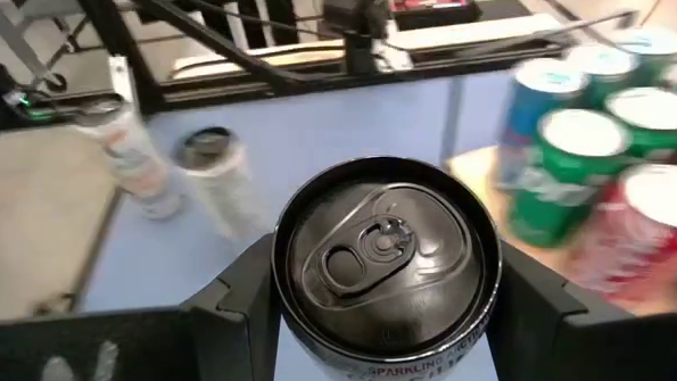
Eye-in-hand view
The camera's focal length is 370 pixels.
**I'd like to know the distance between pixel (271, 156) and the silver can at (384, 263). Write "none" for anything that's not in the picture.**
approx. 18.5 inches

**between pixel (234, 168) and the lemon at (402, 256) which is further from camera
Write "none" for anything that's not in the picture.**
none

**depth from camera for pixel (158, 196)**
approx. 17.4 inches

